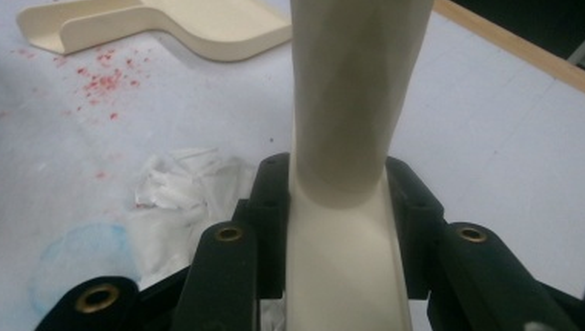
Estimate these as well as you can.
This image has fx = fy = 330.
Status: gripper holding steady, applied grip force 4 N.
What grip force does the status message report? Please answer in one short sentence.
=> The reported grip force is 4 N.
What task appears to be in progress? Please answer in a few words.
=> Apparently cleaning up a table
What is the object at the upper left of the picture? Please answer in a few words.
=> A cream scoop-like object, possibly a dustpan
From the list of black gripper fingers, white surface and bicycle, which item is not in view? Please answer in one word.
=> Bicycle
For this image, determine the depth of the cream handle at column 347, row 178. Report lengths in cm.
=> 8.4 cm.
